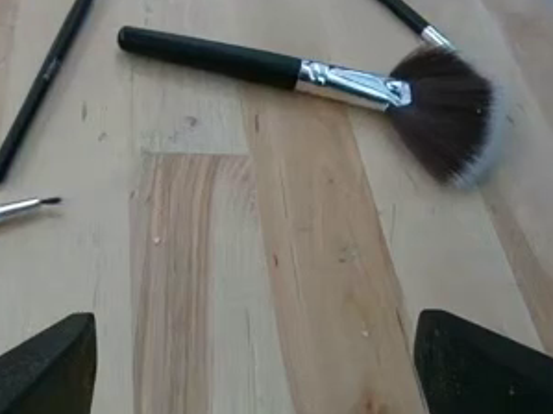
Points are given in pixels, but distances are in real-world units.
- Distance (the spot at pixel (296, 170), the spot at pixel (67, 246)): 0.08 meters
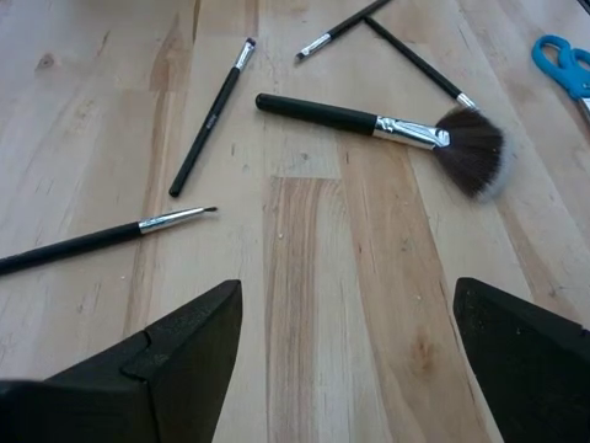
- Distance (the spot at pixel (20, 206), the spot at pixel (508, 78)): 0.32 meters
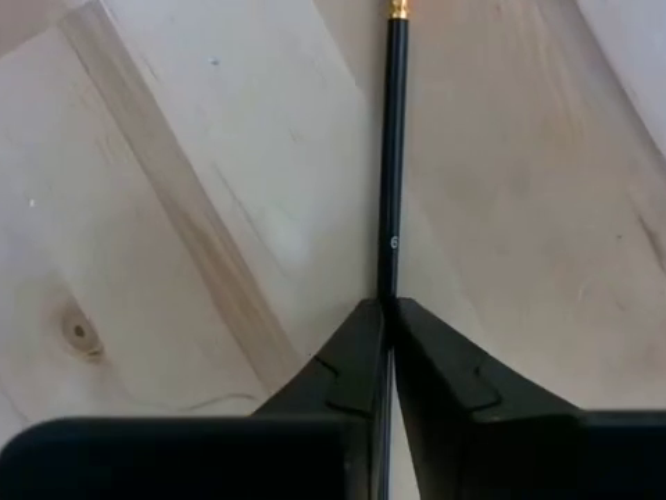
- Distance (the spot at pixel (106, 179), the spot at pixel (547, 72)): 0.11 meters
